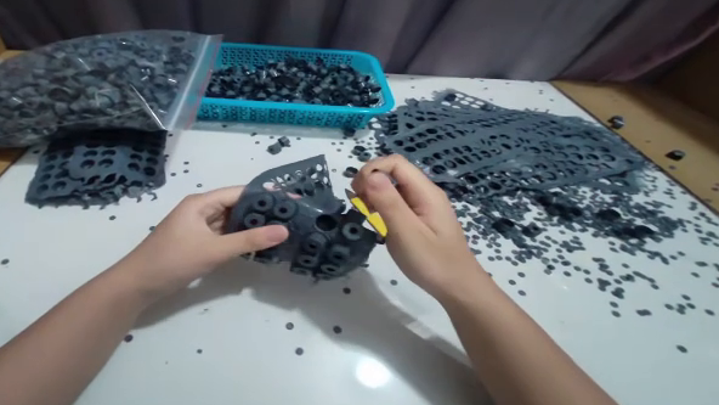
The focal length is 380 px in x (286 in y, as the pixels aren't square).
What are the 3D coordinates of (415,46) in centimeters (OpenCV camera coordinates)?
(9.9, -33.6, 59.8)

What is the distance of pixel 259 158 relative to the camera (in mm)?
445

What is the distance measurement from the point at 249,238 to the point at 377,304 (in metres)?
0.156

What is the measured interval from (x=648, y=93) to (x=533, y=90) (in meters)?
0.207

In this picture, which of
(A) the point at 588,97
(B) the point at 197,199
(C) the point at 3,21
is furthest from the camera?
(A) the point at 588,97

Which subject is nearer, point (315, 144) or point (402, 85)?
point (315, 144)

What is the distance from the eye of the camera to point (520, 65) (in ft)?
2.263

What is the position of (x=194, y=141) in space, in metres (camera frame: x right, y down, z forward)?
(-0.203, -0.095, 0.438)

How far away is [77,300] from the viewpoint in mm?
227

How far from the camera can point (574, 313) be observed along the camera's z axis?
1.337 ft

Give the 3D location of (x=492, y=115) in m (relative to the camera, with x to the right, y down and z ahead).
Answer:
(0.194, -0.171, 0.590)

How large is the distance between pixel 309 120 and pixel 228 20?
27.7 cm

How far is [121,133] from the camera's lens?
1.224 feet

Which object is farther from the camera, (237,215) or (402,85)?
(402,85)

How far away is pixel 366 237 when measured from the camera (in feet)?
0.912

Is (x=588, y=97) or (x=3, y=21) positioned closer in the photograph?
(x=3, y=21)

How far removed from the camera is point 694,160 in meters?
0.606

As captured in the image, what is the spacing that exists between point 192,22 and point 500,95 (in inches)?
20.86

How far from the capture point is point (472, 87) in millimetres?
665

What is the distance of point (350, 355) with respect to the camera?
13.07 inches

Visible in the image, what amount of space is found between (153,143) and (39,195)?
131 millimetres

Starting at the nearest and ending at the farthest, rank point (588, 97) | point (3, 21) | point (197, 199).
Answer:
1. point (197, 199)
2. point (3, 21)
3. point (588, 97)

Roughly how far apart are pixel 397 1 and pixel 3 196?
58.9 cm
